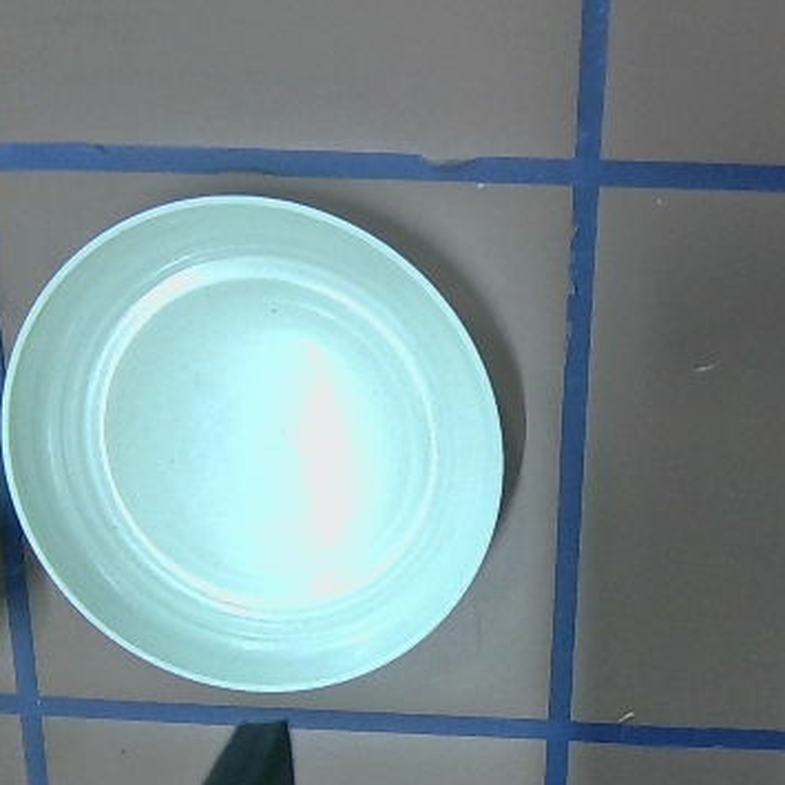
1. how far do I still have to push forward to be even with the pale mint plate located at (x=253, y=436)
[centimeters]
26.2 cm.
2. The pale mint plate, left of the hand or right of it?
The answer is left.
3. In the wrist-mounted camera's picture, how far above or below the tool's aim does the pale mint plate appear, in centimeters?
You need 0.6 cm up.
